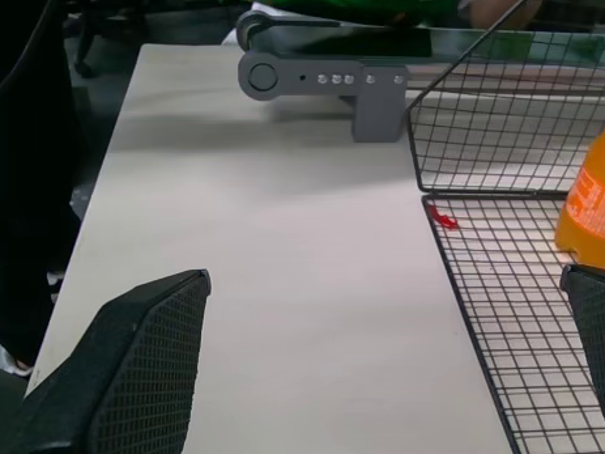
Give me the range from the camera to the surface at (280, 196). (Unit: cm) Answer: 39.3
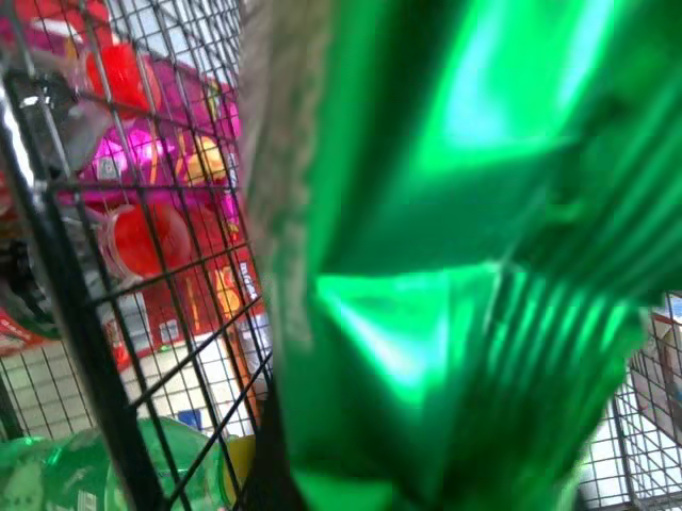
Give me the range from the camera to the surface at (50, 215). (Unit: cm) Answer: 9.7
